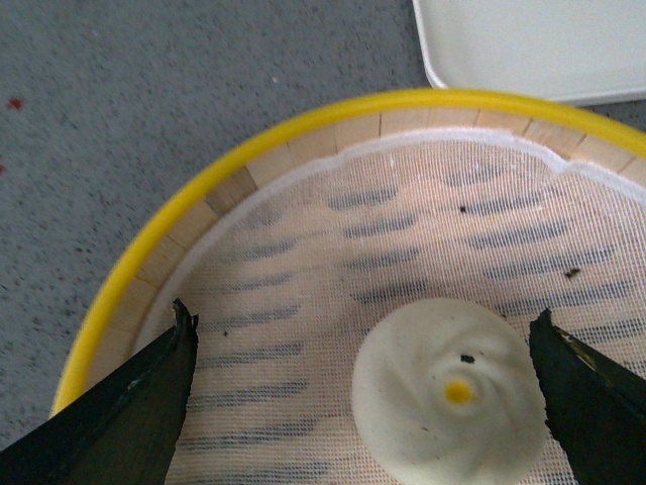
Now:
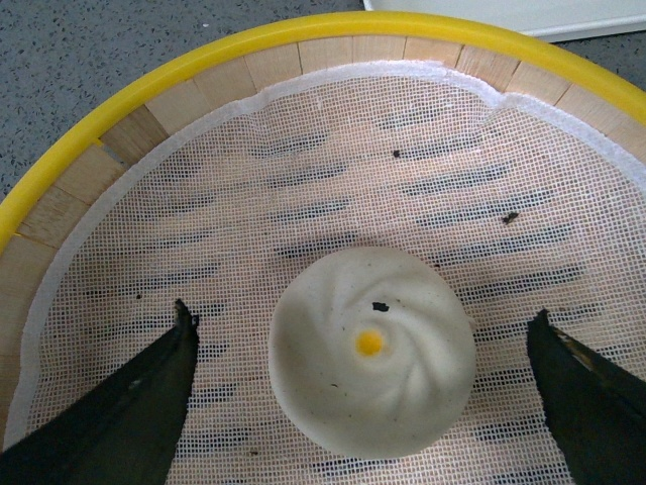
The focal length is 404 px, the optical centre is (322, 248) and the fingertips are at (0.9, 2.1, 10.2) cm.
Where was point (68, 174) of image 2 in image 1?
[177, 224]
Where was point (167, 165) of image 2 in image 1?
[253, 214]
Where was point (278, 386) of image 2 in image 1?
[366, 426]
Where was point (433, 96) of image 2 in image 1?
[499, 159]
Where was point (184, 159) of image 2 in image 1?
[268, 209]
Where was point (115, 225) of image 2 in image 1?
[206, 268]
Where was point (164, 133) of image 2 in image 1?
[254, 187]
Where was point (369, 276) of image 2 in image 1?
[454, 329]
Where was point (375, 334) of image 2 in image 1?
[464, 384]
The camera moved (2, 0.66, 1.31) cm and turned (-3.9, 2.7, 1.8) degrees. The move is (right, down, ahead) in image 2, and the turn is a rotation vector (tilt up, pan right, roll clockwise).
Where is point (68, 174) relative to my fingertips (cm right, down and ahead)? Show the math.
Same point in image 1: (177, 224)
Lens distortion: small
With the camera's turn undone = (177, 224) rotated by (3.9, -2.7, -1.8) degrees = (153, 201)
Parallax in x = 153 − 68 = 85 px
Pixels from centre = 153 − 322 = -169 px
Depth = (focal length × move right − pixels from centre × move ahead) / parallax = (404 × 2 − (-169) × 1.31) / 85 = (808 − (-221.39)) / 85 = 1029.39 / 85 = 12.1 cm
Right of the camera = (x − centre x) × depth / focal length = (68 − 322) × 12.1 / 404 = -7.6 cm
Down from the camera = (y − centre y) × depth / focal length = (174 − 248) × 12.1 / 404 = -2.2 cm
From the fingertips = (right, down, depth) − fingertips = (-7.6, -2.2, 12.1) − (0.9, 2.1, 10.2) = (-8.5, -4.3, 1.9) cm
Between the fingers? no
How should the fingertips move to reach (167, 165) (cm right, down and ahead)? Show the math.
Same point in image 1: (253, 214)
Lens distortion: small
With the camera's turn undone = (253, 214) rotated by (3.9, -2.7, -1.8) degrees = (231, 188)
Parallax in x = 231 − 167 = 64 px
Pixels from centre = 231 − 322 = -91 px
Depth = (focal length × move right − pixels from centre × move ahead) / parallax = (404 × 2 − (-91) × 1.31) / 64 = (808 − (-119.21)) / 64 = 927.21 / 64 = 14.5 cm
Right of the camera = (x − centre x) × depth / focal length = (167 − 322) × 14.5 / 404 = -5.6 cm
Down from the camera = (y − centre y) × depth / focal length = (165 − 248) × 14.5 / 404 = -3.0 cm
From the fingertips = (right, down, depth) − fingertips = (-5.6, -3.0, 14.5) − (0.9, 2.1, 10.2) = (-6.5, -5.1, 4.3) cm
Between the fingers? no
